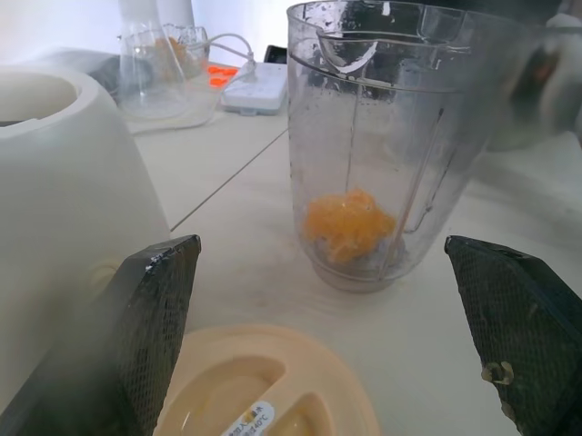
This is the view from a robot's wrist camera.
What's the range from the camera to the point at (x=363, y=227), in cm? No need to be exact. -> Roughly 21 centimeters
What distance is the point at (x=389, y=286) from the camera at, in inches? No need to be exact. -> Roughly 10 inches
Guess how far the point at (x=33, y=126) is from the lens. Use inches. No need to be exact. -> Roughly 5 inches
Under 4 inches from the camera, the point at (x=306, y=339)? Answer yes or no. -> No
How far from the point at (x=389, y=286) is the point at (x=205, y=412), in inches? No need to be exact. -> Roughly 6 inches
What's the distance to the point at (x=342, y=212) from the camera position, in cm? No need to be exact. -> Roughly 21 centimeters
